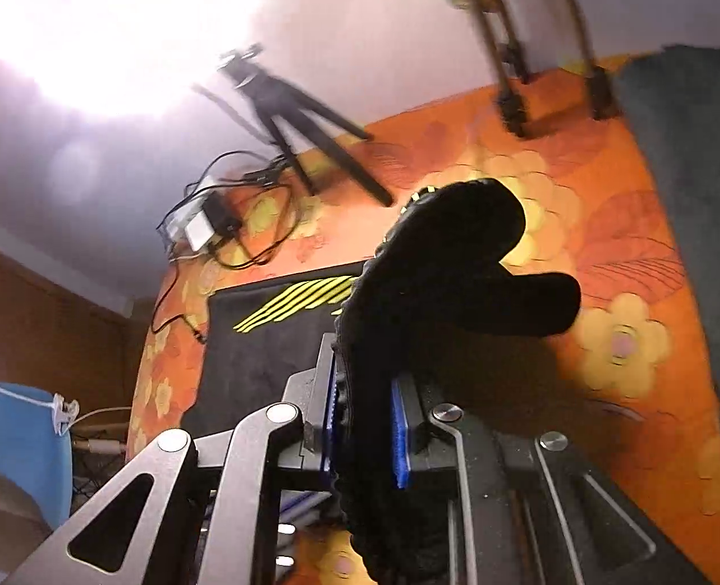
Q1. So how far away from us is point (626, 142) in this picture (mm)?
A1. approx. 216 mm

Q2. So how far away from us is point (146, 222) in this picture (mm)?
A2. approx. 736 mm

Q3. So how far away from us is point (584, 285) in this picture (mm)?
A3. approx. 211 mm

Q4. So how far away from us is point (135, 333) in this picture (mm)?
A4. approx. 1577 mm

Q5. So how far away from us is point (610, 23) in this picture (mm)?
A5. approx. 210 mm

Q6. So how far away from us is point (268, 171) in this picture (mm)?
A6. approx. 475 mm

